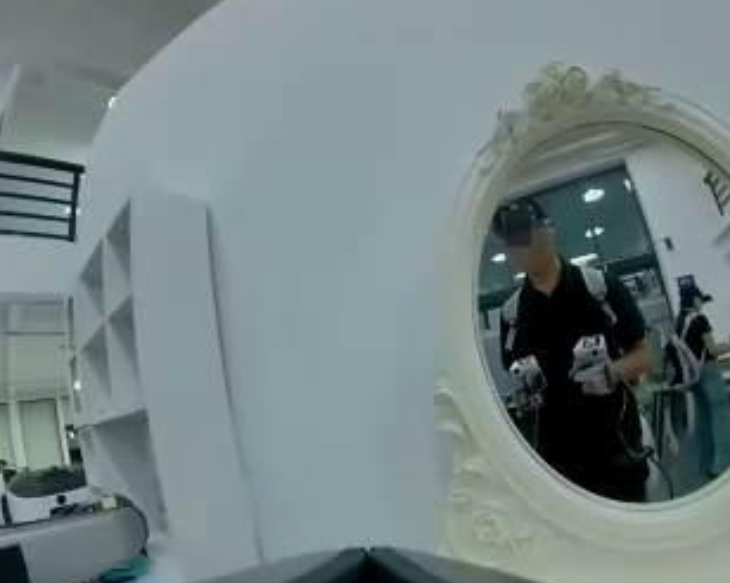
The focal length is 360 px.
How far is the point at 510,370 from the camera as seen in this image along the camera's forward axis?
1.705 feet

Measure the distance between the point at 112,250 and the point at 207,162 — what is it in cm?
44.2

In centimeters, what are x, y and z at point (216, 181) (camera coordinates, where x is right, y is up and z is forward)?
(-47.8, 37.3, 114.5)

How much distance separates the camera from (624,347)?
44.5 centimetres

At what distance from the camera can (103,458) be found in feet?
3.762

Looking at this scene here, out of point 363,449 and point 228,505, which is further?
point 228,505

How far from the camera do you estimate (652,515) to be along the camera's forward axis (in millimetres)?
342

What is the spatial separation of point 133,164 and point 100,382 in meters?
1.199

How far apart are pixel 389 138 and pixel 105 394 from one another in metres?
1.412

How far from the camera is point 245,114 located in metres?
1.094

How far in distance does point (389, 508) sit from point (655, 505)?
1.541ft

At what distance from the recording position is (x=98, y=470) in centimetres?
113.7

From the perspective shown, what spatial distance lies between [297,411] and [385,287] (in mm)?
366

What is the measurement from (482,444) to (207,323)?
84.2 cm

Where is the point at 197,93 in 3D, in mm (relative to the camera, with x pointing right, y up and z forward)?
(-670, 837, 1374)

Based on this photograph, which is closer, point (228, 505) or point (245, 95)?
point (228, 505)

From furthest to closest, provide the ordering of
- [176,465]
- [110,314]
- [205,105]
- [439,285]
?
[205,105], [110,314], [176,465], [439,285]

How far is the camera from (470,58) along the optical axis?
647mm

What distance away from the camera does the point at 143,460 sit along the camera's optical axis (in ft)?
4.178

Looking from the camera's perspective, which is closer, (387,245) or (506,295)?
(506,295)

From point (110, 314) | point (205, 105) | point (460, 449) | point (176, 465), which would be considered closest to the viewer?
point (460, 449)

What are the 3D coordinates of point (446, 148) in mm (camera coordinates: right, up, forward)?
(147, 266, 653)

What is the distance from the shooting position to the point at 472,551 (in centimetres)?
45.6
